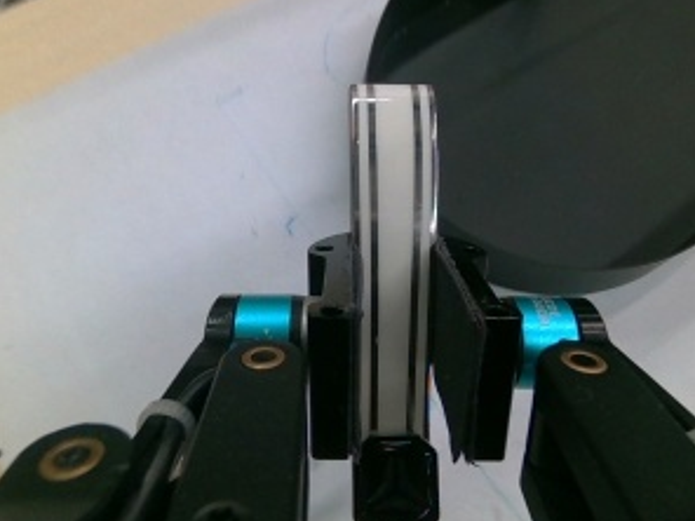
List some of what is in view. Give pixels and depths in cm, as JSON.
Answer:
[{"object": "pale key fob", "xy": [390, 254], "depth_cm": 8.6}, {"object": "black tray", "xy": [642, 123], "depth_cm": 21.8}]

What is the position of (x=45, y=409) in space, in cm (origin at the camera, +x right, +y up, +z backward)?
(-10.2, -5.1, -17.1)

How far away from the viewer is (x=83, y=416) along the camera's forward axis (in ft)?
0.56

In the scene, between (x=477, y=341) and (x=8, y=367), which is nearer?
(x=477, y=341)

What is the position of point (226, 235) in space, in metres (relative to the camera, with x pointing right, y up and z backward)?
(-0.047, 0.010, -0.195)

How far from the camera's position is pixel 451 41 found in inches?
9.04

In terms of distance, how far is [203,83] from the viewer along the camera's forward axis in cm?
22.1

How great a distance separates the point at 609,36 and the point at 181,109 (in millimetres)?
198

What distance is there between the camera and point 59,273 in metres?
0.19

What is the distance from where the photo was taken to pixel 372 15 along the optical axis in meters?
0.24

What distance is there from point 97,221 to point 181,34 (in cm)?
9.8

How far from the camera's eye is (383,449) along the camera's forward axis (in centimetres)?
7.9

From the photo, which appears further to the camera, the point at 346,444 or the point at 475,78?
the point at 475,78

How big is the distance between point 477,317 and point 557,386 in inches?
0.56

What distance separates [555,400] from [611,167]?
0.572 feet

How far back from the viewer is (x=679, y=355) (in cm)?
18.3

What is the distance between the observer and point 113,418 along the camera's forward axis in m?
0.17

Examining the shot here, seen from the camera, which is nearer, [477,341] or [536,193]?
[477,341]
